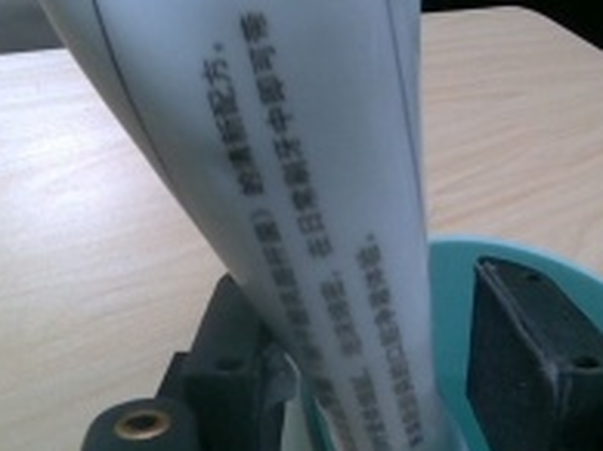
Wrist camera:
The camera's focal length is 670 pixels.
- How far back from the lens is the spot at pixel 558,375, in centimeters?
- Approximately 7.2 cm.
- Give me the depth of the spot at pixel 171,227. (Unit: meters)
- Approximately 0.280 m.
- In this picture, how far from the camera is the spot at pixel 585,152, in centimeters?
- Approximately 41.2 cm.
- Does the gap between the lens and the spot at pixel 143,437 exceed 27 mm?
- Yes.
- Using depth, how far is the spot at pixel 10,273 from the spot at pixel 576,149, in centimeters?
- Approximately 32.8 cm.
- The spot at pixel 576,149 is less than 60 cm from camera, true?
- Yes.
